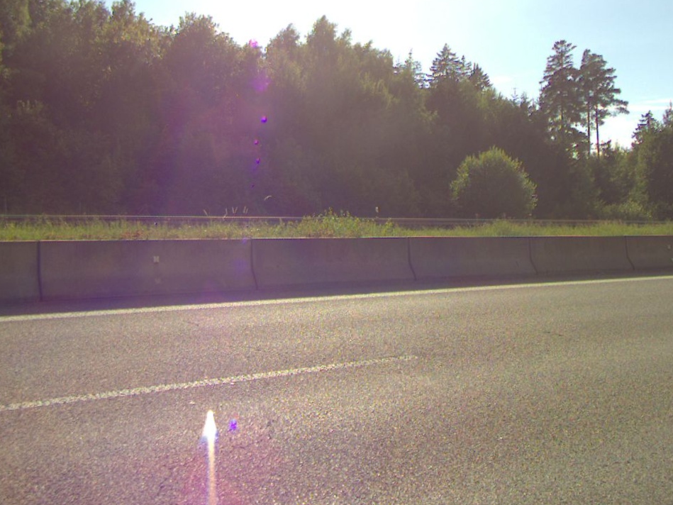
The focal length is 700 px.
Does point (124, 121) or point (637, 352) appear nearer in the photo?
point (637, 352)

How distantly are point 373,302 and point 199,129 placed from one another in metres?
38.4

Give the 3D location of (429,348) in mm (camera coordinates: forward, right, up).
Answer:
(7224, 902, -914)

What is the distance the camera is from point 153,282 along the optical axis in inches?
410

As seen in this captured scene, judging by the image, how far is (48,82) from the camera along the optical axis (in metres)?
49.5

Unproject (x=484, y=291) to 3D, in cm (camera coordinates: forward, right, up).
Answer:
(1197, 240, -60)

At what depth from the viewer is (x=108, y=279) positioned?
1005cm

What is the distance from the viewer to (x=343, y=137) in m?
58.7

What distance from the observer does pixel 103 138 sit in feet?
141

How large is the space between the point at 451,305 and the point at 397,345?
127 inches

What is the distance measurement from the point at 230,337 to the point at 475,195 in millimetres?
51049

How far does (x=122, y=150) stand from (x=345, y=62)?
22.8m

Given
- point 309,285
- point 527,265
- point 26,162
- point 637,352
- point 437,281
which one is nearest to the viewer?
point 637,352

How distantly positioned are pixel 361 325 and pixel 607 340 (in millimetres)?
2694

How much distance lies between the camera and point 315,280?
12.2 metres

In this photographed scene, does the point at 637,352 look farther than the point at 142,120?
No

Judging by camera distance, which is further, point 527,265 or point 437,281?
point 527,265

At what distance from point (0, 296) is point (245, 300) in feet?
11.0

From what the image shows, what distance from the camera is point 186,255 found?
10.9 meters

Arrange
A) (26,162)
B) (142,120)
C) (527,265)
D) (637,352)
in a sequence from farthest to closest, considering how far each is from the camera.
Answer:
1. (142,120)
2. (26,162)
3. (527,265)
4. (637,352)

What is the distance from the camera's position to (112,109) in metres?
48.4

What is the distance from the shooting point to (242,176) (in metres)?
46.3

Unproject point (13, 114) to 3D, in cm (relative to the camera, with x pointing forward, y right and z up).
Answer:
(3945, -1933, 788)
